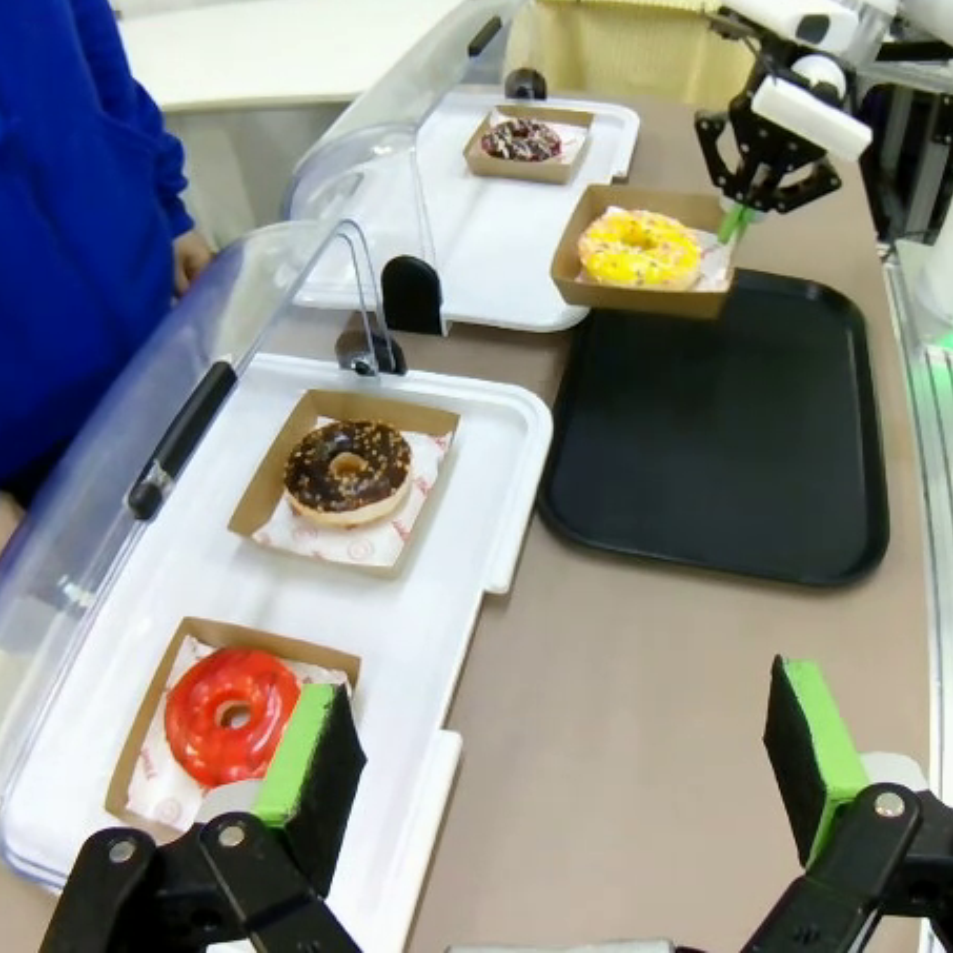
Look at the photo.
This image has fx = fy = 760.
Question: To shift a digital zoom from framing the red donut near (230, 710) to framing the yellow donut near (632, 247), which horizontal direction must the view pan in the image, left or right?
Answer: right

Question: Which way do you tap the yellow donut near (632, 247), right or left in this view, to close the gap between it and the red donut near (230, 710)?
Answer: left

